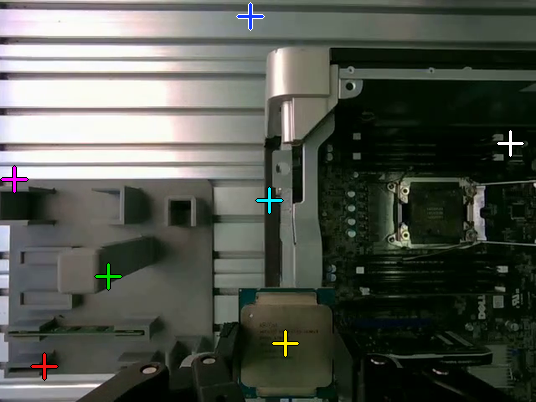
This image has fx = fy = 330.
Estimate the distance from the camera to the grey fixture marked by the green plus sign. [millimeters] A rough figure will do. Approximately 236 mm.
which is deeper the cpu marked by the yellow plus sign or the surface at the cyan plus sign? The surface at the cyan plus sign.
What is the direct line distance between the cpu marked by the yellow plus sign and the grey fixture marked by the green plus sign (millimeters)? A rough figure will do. Approximately 148 mm.
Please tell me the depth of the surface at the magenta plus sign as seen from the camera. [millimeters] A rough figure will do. Approximately 363 mm.
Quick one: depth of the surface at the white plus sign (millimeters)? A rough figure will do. Approximately 355 mm.
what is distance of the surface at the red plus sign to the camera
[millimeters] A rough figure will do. Approximately 336 mm.
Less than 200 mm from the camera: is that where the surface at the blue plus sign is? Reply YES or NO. NO.
